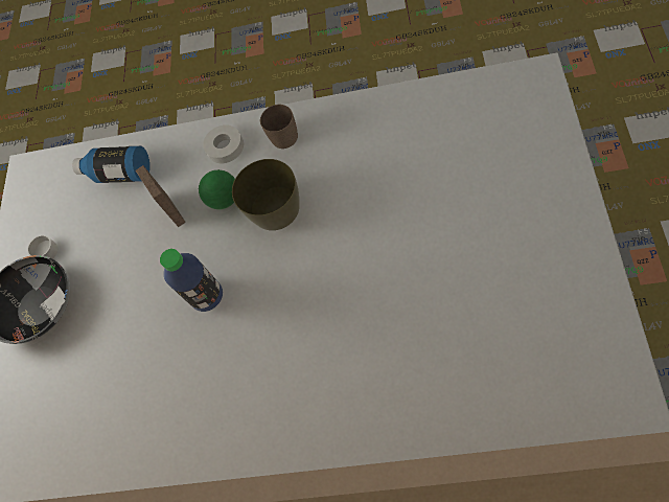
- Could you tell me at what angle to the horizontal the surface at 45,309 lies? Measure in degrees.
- Around 0°
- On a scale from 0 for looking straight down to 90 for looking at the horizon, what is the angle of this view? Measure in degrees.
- Around 28°
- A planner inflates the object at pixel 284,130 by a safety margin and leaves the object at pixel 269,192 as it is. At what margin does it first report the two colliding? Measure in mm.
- Around 65mm
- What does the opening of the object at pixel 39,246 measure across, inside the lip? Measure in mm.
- Around 41mm
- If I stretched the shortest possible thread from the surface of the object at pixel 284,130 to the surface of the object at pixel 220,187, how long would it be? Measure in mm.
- Around 94mm
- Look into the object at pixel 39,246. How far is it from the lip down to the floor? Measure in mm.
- Around 17mm
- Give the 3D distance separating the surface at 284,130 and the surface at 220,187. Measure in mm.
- Around 149mm
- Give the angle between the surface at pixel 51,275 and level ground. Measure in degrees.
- Around 33°
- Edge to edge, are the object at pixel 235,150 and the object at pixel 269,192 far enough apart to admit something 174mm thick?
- No
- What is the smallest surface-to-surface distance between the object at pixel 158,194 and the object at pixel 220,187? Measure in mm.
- Around 45mm
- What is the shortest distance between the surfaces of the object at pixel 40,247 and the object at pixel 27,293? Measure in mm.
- Around 10mm
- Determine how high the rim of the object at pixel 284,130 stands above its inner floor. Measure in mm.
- Around 52mm
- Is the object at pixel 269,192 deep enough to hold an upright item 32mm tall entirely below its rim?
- Yes
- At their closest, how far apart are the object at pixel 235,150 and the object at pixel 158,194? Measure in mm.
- Around 100mm
